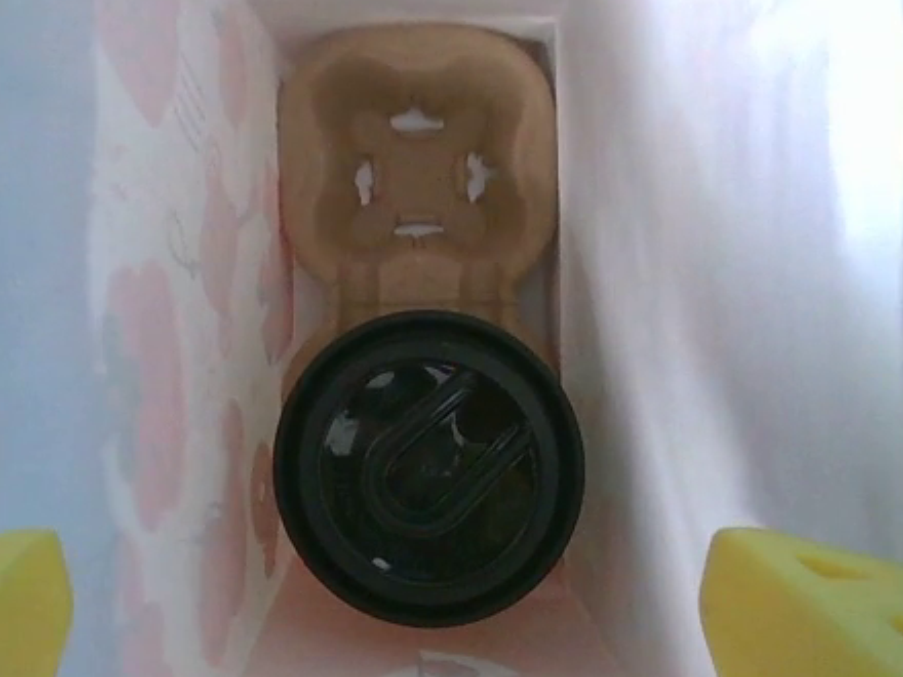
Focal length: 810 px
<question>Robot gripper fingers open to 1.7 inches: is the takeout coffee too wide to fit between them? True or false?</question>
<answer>true</answer>
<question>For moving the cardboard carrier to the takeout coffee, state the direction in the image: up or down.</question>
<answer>down</answer>
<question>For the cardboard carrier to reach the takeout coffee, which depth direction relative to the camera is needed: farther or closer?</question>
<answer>closer</answer>
